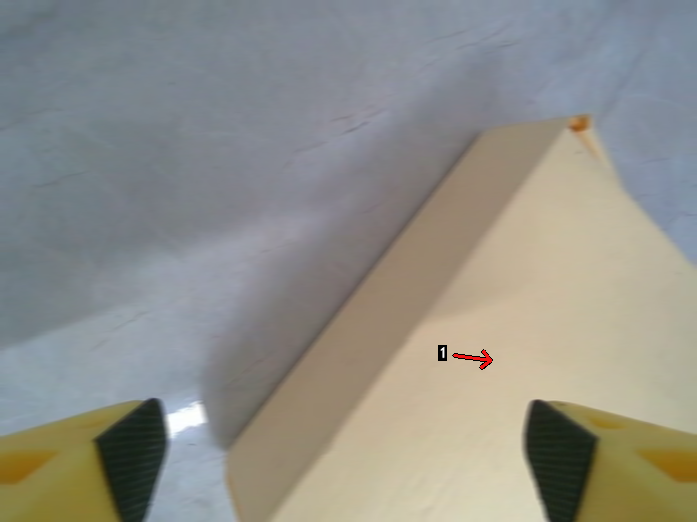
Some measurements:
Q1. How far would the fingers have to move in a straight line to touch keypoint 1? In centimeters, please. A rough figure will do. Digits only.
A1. 5

